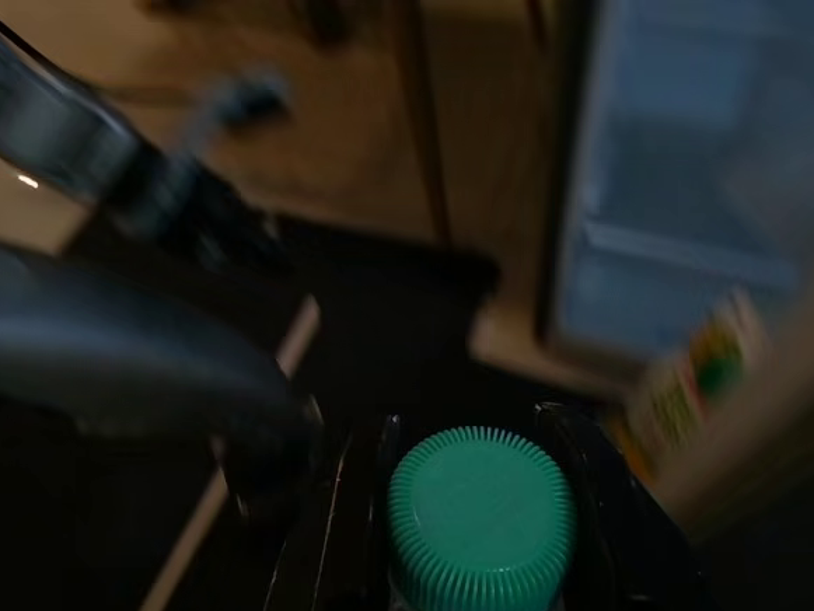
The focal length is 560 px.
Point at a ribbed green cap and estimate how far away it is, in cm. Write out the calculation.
Pixel: (481, 500)
Edges: (391, 533), (573, 533)
Apparent size = 573 - 391 = 182 px
Physical size ≈ 2.5 cm
Distance = focal length · physical size / apparent size = 560 · 2.5 / 182 = 7.7 cm
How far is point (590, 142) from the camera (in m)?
0.546
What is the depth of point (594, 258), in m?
0.686
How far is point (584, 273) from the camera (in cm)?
71.4
